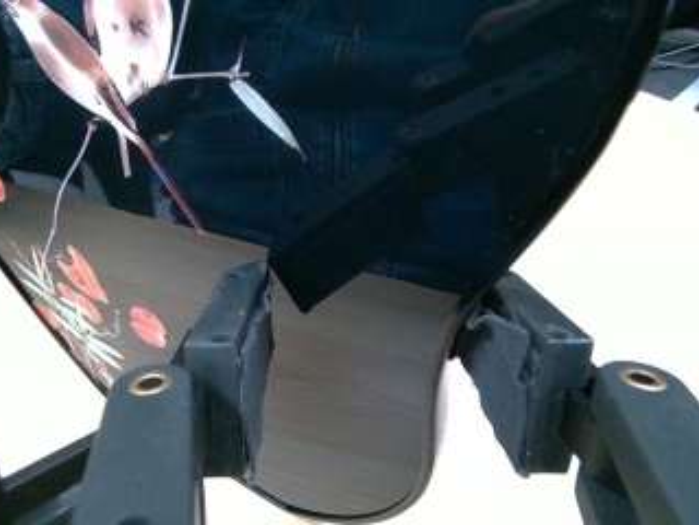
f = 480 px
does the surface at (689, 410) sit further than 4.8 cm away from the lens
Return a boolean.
true
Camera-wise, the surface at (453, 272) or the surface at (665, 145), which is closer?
surface at (453, 272)
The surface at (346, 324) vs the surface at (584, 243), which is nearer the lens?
surface at (346, 324)
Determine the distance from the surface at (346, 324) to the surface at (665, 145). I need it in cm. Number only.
34.2
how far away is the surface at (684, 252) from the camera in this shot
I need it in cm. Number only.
27.8
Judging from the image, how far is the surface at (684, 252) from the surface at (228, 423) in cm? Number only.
29.5
